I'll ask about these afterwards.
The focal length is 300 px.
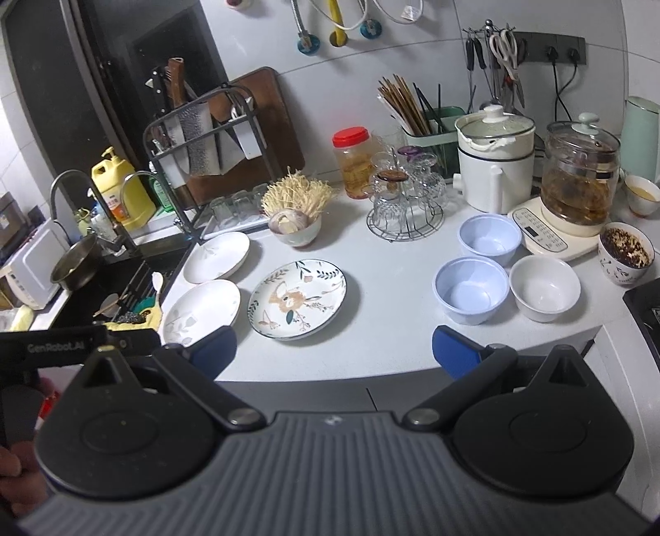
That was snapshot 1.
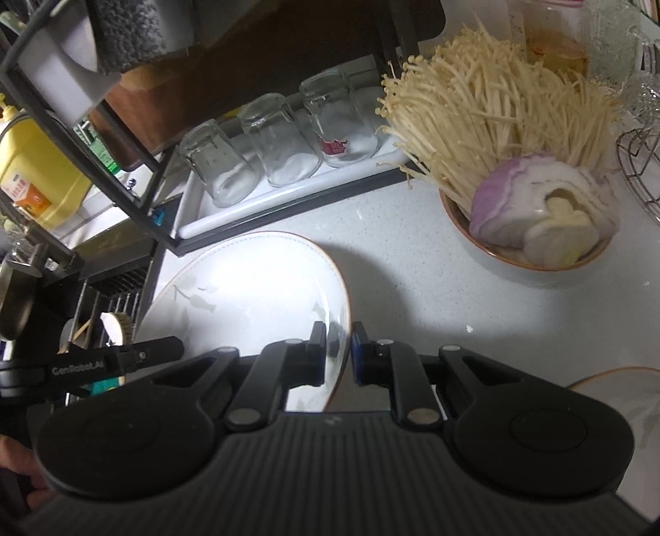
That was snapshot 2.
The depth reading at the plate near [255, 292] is 22 centimeters.
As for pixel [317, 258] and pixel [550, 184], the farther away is pixel [317, 258].
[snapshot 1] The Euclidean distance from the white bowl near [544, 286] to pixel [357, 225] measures 43 centimeters.
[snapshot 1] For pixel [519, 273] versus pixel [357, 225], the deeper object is pixel [357, 225].
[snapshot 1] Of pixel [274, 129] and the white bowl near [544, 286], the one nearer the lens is the white bowl near [544, 286].
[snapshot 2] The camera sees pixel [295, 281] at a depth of 20 centimeters.
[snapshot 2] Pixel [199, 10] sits 15 centimeters from the camera.
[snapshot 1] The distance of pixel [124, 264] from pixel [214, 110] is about 72 centimeters.
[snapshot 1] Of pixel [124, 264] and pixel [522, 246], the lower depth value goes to pixel [522, 246].
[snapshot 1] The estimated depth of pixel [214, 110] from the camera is 63 centimeters.
